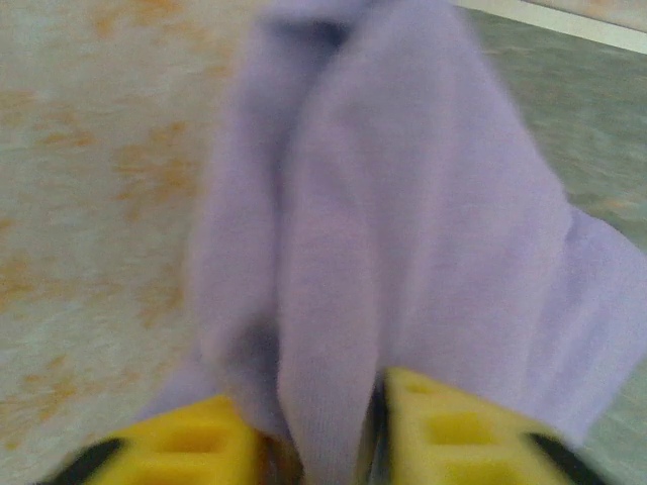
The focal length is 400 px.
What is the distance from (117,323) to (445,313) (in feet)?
0.656

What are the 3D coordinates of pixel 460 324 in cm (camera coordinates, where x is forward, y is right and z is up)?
(13.2, 4.7, -2.7)

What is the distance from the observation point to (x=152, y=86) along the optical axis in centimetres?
18.6

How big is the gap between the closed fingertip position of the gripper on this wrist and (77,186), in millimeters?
148

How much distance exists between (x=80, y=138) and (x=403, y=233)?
0.140m

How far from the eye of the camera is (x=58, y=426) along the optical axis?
0.235m

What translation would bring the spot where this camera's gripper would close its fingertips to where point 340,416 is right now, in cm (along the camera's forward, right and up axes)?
(-2.4, 0.3, 0.4)

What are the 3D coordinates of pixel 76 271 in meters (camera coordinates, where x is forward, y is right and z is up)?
(0.196, -0.120, -0.014)

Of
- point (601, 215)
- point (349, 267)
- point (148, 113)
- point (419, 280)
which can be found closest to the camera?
point (349, 267)

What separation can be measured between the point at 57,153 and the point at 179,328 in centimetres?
18.0

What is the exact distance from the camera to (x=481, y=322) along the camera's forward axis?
5.46 inches

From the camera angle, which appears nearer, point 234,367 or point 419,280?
point 234,367

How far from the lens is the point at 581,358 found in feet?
0.744

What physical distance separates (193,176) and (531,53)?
28.2 centimetres

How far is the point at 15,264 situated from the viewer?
166 mm

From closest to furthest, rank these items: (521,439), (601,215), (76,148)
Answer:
(521,439)
(76,148)
(601,215)

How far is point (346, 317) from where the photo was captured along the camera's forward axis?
76 millimetres

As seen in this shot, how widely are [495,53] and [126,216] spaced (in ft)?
1.011

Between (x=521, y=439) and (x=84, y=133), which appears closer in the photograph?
(x=521, y=439)

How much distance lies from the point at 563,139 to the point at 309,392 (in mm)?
317

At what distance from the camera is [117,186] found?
195 millimetres

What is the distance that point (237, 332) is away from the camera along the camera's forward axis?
77mm

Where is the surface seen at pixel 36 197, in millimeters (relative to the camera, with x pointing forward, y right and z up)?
(161, -115, 19)

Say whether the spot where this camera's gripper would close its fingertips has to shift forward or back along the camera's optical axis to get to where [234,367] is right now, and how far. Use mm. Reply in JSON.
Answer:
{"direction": "back", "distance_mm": 19}

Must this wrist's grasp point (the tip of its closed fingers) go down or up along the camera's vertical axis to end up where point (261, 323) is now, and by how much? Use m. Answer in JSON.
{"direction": "up", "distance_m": 0.019}

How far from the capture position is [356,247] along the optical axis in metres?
0.083

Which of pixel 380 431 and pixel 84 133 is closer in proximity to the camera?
pixel 380 431
